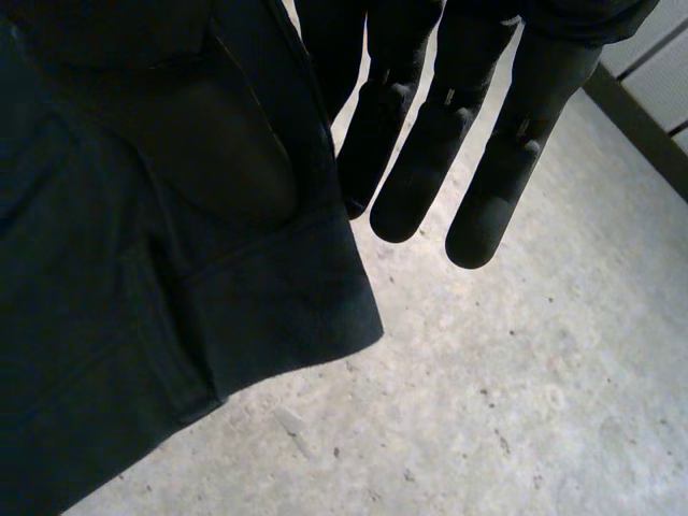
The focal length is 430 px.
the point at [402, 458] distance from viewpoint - 59.0 cm.
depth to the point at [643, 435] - 82.6 cm.
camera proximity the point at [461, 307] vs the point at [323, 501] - The point at [323, 501].
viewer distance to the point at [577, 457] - 73.2 cm.
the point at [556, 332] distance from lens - 84.8 cm.
